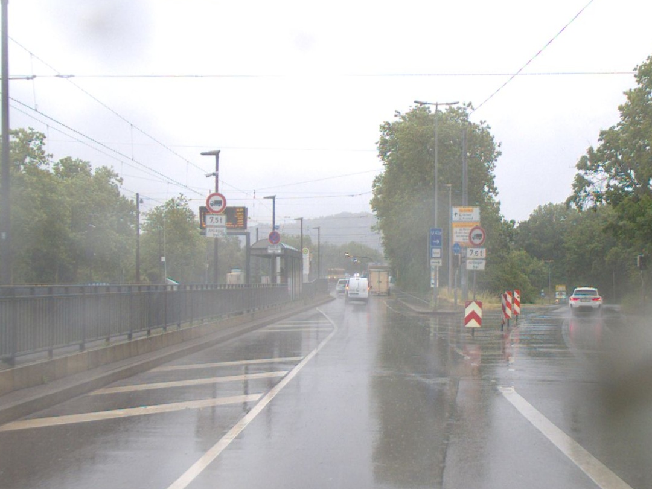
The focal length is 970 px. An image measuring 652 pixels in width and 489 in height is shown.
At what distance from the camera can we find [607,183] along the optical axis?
6398 cm

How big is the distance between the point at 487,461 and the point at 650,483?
71.5ft

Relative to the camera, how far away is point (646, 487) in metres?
7.24

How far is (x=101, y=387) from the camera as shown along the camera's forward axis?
14.0 metres

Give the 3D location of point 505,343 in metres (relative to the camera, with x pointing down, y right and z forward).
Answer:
(3.23, 6.18, 33.17)

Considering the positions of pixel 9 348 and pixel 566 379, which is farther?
pixel 566 379

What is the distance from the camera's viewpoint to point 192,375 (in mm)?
28242

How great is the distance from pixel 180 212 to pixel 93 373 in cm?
1426

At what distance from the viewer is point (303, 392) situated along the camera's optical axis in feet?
93.7

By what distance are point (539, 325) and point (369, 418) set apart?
571cm

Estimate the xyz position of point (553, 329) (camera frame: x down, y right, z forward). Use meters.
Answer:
(2.41, 6.78, 28.67)

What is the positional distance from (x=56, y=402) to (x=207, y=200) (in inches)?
665

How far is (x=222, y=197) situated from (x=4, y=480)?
17009 mm

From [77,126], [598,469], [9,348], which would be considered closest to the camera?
[598,469]

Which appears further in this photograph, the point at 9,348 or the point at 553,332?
the point at 553,332

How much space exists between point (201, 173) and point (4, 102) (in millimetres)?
15602

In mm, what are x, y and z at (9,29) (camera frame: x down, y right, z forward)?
(-2663, -4097, 13166)

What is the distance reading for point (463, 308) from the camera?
29.2 metres

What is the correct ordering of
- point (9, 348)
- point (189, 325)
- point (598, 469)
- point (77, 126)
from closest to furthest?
point (598, 469), point (9, 348), point (189, 325), point (77, 126)

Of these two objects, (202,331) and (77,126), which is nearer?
(202,331)

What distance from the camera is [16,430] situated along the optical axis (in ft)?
32.9

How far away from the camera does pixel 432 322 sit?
29.2 metres

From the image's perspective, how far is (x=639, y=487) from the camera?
23.9 feet
